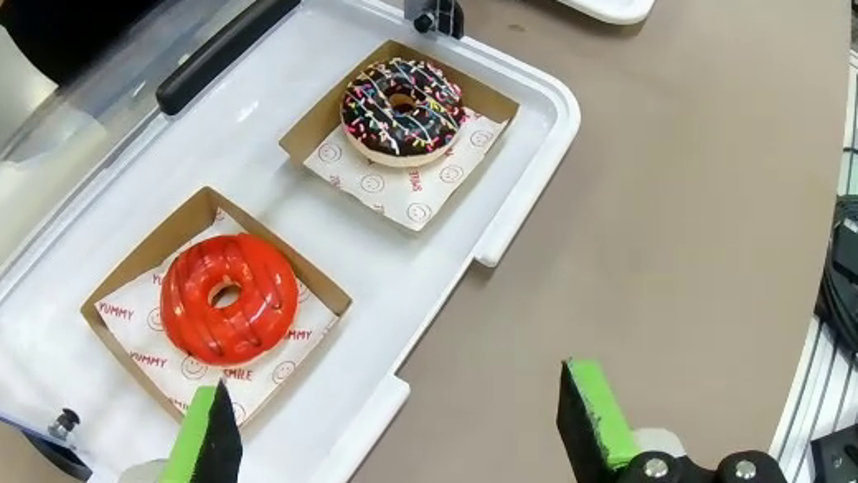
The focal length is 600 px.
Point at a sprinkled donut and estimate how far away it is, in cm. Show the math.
Location: (403, 112)
Edges: (358, 75), (445, 149)
Apparent size = sqrt((445 - 358)**2 + (149 - 75)**2) = 114 px
Actual size ~ 9.0 cm
Depth = focal length * actual size / apparent size = 600 * 9.0 / 114 = 47.4 cm
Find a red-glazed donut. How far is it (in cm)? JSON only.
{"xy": [235, 333], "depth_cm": 35.9}
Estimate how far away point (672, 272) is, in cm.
41.8
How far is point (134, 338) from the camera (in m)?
0.38
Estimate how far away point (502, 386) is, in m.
0.38
